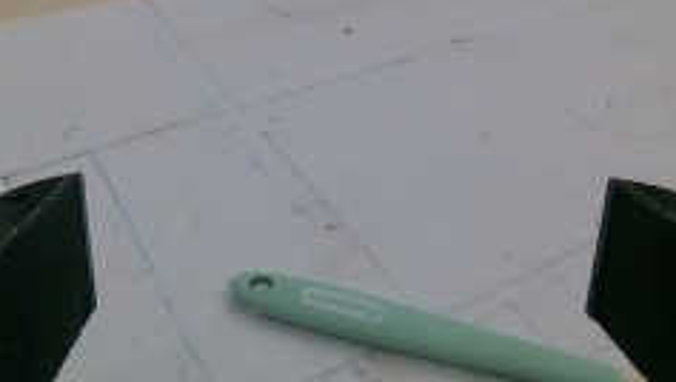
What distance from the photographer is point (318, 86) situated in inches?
10.96

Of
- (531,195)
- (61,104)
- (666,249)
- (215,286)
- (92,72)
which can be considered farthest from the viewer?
(92,72)

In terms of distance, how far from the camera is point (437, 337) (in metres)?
0.177

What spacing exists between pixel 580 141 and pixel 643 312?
180 millimetres

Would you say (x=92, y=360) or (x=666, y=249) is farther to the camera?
(x=92, y=360)

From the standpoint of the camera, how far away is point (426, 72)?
29.4cm

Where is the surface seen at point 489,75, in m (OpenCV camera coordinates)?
(0.069, -0.054, 0.294)

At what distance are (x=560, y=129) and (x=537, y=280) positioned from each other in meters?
0.087

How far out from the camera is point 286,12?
0.332 metres

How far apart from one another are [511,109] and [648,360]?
0.196 metres

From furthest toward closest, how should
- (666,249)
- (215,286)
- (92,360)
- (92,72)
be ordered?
(92,72) → (215,286) → (92,360) → (666,249)

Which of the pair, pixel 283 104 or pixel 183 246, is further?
pixel 283 104

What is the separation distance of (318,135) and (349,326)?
96mm

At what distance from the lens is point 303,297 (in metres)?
0.182

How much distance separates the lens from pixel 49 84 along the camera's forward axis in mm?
267

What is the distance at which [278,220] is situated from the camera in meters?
0.213

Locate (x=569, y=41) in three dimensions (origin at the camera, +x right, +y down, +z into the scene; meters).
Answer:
(0.116, -0.076, 0.325)

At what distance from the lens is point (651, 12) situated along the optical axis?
0.357 m

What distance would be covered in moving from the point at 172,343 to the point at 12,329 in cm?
10.5

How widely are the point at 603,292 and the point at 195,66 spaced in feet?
0.738

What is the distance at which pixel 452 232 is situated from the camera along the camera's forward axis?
21.5 centimetres

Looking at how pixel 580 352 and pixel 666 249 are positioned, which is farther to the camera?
pixel 580 352

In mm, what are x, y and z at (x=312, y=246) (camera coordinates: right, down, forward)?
(-9, 18, 206)
